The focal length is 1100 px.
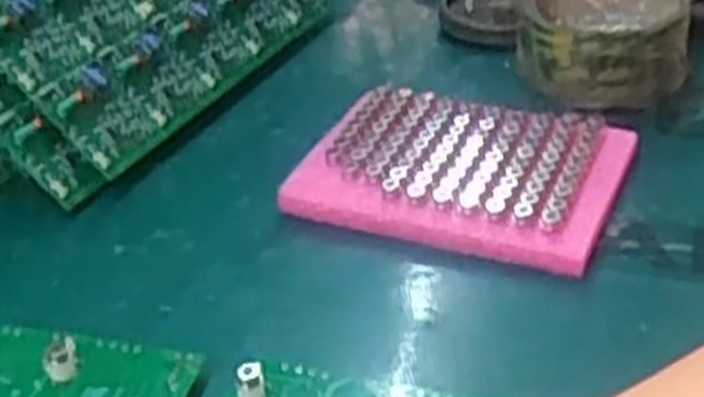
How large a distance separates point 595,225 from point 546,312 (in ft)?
0.177

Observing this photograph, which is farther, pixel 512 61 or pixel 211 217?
pixel 512 61

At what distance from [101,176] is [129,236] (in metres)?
0.041

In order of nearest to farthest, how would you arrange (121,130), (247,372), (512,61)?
(247,372)
(121,130)
(512,61)

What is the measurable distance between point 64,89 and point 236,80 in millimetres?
106

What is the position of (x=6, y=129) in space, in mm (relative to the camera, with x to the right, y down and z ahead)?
(-159, -32, 503)

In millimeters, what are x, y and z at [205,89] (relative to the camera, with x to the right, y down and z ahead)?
(-76, -57, 570)

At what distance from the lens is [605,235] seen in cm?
47.8

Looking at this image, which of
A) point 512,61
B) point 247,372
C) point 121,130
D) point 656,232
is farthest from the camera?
point 512,61

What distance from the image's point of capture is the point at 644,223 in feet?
1.588

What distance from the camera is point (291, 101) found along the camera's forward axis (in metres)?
0.588

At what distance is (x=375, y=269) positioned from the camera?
47.1 centimetres

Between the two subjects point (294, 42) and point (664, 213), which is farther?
point (294, 42)

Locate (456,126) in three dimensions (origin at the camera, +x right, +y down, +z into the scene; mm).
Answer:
(51, -35, 529)

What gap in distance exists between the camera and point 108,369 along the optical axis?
16.02 inches

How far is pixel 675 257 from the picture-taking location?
0.462 m

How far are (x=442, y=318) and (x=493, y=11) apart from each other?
0.271 m

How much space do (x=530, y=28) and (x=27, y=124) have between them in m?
0.257

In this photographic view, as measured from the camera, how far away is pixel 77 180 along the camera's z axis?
1.674ft

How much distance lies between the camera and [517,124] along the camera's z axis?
52.9cm

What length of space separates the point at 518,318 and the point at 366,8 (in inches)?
11.92

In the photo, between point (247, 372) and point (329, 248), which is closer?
point (247, 372)

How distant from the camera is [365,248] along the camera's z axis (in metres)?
0.484
